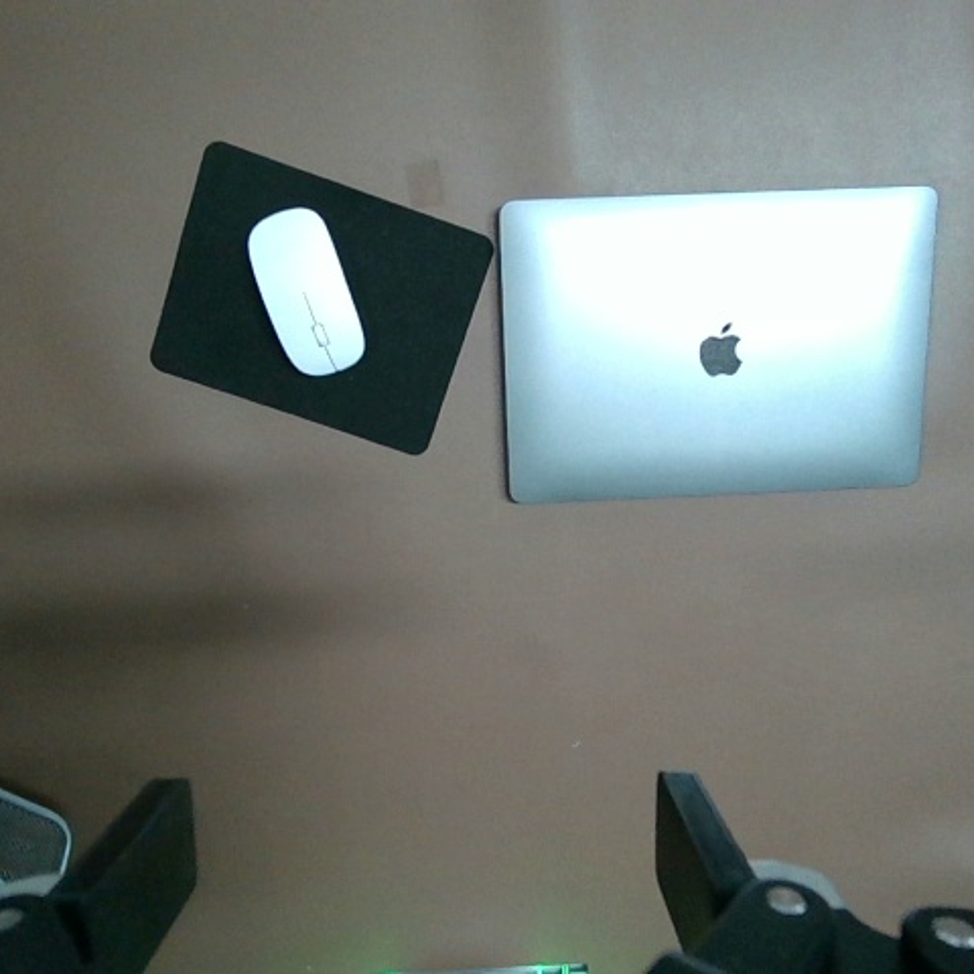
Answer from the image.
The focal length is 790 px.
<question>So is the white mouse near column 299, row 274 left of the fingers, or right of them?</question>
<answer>Left.</answer>
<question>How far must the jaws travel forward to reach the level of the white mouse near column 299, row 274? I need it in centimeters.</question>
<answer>37.7 cm.</answer>
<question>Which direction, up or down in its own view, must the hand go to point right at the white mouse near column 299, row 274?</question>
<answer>Up.</answer>
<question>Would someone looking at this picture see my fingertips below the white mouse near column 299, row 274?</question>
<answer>Yes.</answer>
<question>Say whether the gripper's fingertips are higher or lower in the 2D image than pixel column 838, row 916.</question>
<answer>Higher.</answer>
